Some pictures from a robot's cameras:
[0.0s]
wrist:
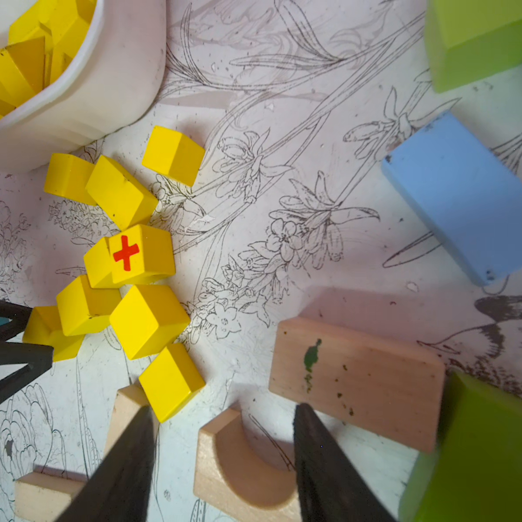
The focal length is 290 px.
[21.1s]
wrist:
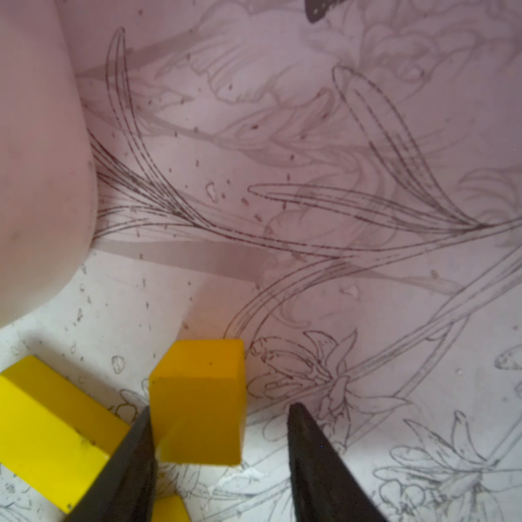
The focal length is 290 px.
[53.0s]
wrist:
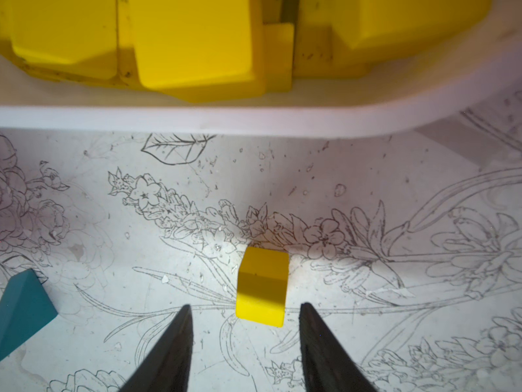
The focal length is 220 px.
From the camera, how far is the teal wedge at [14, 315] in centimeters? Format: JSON {"result_cm": 15.5}
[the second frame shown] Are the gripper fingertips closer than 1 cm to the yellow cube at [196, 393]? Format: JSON {"result": false}
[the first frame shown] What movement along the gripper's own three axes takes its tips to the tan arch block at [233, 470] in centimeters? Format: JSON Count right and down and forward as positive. {"right_cm": 0.5, "down_cm": 6.1, "forward_cm": 2.0}
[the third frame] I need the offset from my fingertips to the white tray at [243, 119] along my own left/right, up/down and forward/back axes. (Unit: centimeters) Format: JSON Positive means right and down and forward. {"right_cm": -0.1, "down_cm": -7.9, "forward_cm": -1.2}
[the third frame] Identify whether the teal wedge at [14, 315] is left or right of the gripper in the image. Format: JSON {"result": "left"}
